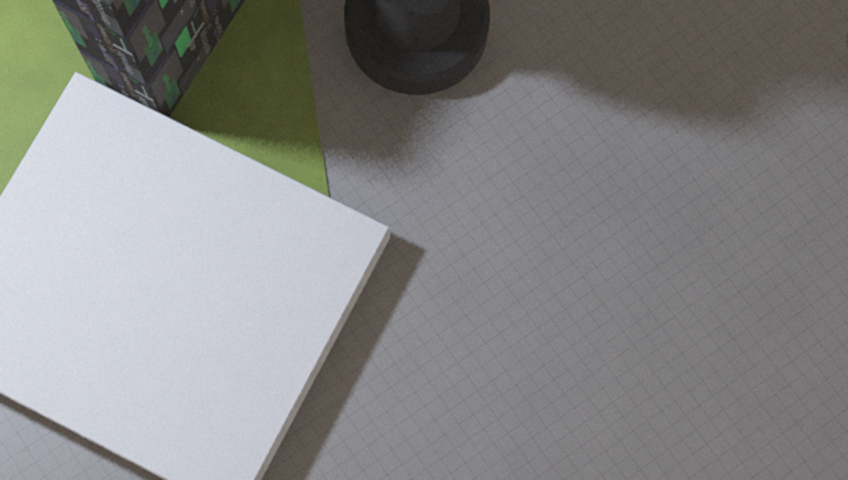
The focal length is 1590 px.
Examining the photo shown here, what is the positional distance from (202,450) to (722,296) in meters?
0.38

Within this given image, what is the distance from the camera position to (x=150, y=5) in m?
1.01

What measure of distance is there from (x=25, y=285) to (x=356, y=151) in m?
0.25

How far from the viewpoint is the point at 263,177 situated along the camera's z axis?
1121 millimetres

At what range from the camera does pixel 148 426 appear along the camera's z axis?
3.530ft

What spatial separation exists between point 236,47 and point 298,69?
4.9 centimetres

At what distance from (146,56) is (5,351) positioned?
0.23 meters

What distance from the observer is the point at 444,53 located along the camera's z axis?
114.4 cm

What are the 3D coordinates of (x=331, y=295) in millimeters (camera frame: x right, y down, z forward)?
(-64, 38, 1100)

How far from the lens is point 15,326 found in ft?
3.58

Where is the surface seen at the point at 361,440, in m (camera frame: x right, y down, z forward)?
(-0.043, 0.139, 1.108)

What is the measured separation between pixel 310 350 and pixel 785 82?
0.41 meters

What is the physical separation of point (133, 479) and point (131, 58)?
0.953ft

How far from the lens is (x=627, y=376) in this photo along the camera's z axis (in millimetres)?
1122

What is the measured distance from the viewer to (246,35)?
1.18 metres

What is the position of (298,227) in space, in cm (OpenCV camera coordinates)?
(-8.8, -0.9, 111.2)

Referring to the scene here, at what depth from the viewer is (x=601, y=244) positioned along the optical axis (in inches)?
45.12

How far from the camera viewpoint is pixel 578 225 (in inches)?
45.25
